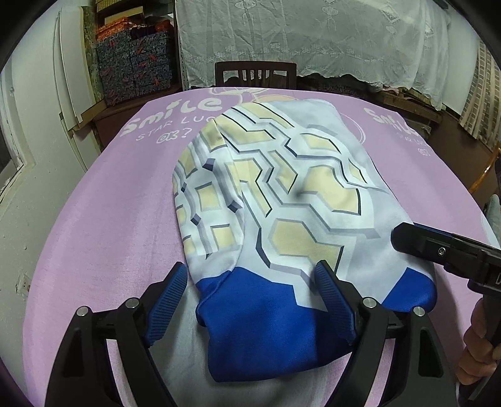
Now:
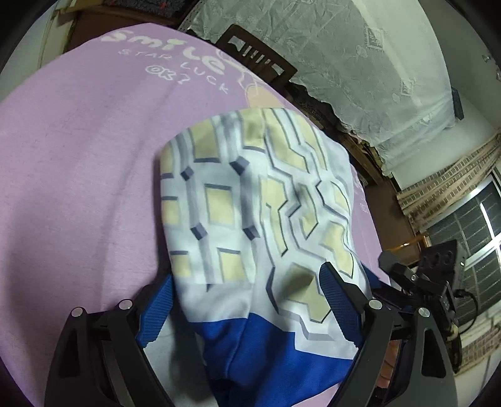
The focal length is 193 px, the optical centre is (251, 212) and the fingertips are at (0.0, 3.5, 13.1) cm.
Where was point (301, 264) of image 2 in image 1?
[286, 217]
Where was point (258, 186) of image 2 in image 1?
[227, 171]
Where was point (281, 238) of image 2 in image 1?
[265, 202]
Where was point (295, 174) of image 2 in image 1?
[261, 147]
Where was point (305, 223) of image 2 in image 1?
[284, 180]
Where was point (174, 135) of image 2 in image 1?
[173, 169]
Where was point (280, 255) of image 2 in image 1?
[264, 216]
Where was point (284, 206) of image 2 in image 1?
[260, 175]
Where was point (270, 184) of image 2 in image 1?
[239, 165]
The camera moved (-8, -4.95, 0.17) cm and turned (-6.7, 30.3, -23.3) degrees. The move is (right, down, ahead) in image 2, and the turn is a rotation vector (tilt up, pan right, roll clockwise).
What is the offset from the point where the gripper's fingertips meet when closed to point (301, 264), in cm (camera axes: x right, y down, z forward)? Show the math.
Match in image 1: (286, 217)
Lens distortion: small
Without the rotation = (286, 217) rotated by (6.7, -30.3, 23.3) degrees = (183, 187)
Parallax in x = 183 - 301 = -118 px
Pixels from centre = 183 - 251 = -68 px
Depth = (focal length * move right - pixels from centre * move ahead) / parallax = (193 * (-8) - (-68) * 0.17) / (-118) = (-1544 - (-11.56)) / (-118) = -1532.44 / (-118) = 13.0 cm
Right of the camera ≈ 3.6 cm
Down from the camera ≈ 3.7 cm
From the fingertips = (right, down, depth) - fingertips = (3.6, 3.7, 13.0) - (0.0, 3.5, 13.1) = (3.6, 0.2, -0.1) cm
Between the fingers? maybe
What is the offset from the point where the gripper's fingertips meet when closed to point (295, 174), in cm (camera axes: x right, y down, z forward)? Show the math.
Match in image 1: (261, 147)
Lens distortion: small
Without the rotation = (261, 147) rotated by (6.7, -30.3, 23.3) degrees = (188, 102)
Parallax in x = 188 - 295 = -107 px
Pixels from centre = 188 - 251 = -63 px
Depth = (focal length * move right - pixels from centre * move ahead) / parallax = (193 * (-8) - (-63) * 0.17) / (-107) = (-1544 - (-10.71)) / (-107) = -1533.29 / (-107) = 14.3 cm
Right of the camera ≈ 3.4 cm
Down from the camera ≈ -2.9 cm
From the fingertips = (right, down, depth) - fingertips = (3.4, -2.9, 14.3) - (0.0, 3.5, 13.1) = (3.4, -6.4, 1.2) cm
Between the fingers? no
